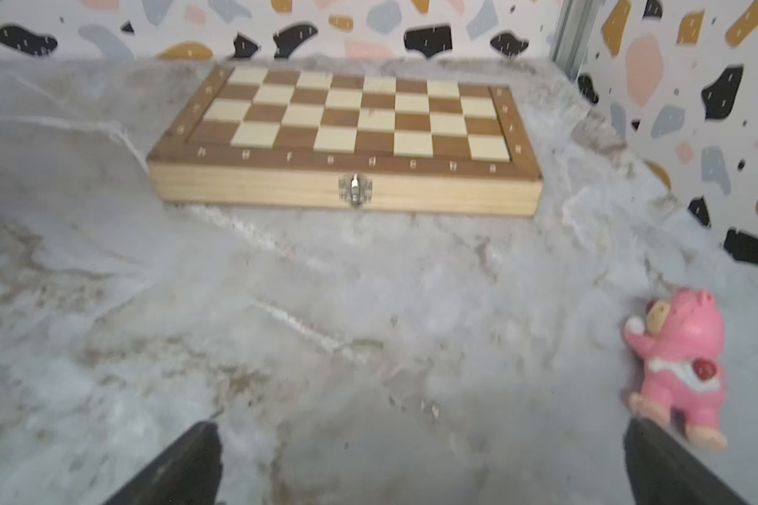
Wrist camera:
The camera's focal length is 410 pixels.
Query: Give me the longest visible dimension of the chessboard at 354,127. Measure in meters. Just the number.
Result: 0.238
Query: Which is nearer in depth, the chessboard at 354,127 or the pink toy at 680,364?
Result: pink toy
Query: For the log: distance between the chessboard at 354,127 and the pink toy at 680,364? Measure in meters. Just the number.
Result: 0.223
